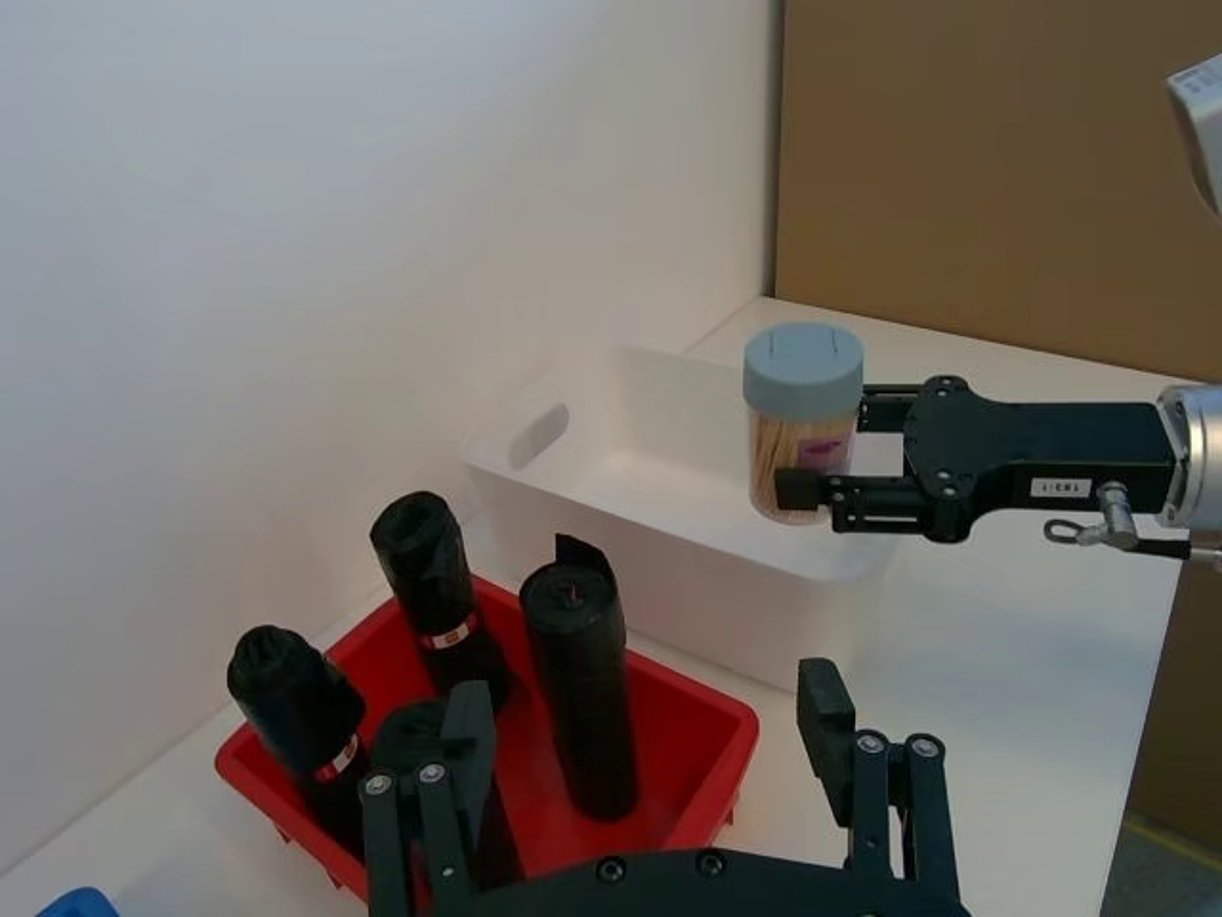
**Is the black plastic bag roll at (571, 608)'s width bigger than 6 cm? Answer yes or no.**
No.

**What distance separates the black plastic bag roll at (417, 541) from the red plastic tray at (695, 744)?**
The red plastic tray at (695, 744) lies at a distance from the black plastic bag roll at (417, 541) of about 18.8 cm.

